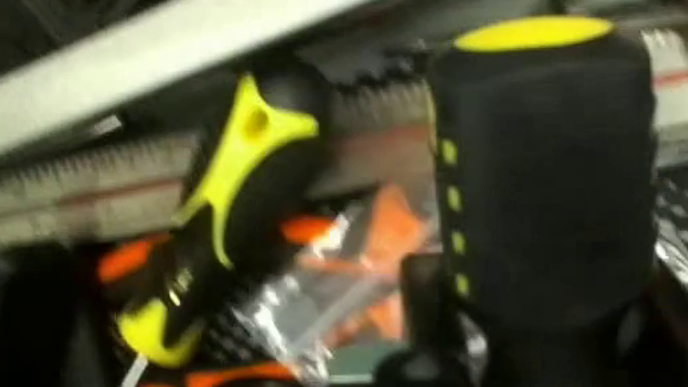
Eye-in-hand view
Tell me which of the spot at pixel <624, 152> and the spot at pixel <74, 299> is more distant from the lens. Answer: The spot at pixel <74, 299>
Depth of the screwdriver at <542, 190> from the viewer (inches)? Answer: Roughly 5 inches
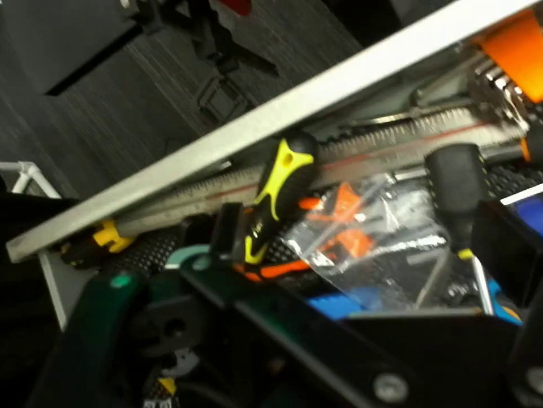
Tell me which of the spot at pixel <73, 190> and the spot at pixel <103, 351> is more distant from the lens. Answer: The spot at pixel <73, 190>
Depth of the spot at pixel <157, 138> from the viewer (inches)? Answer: Roughly 57 inches
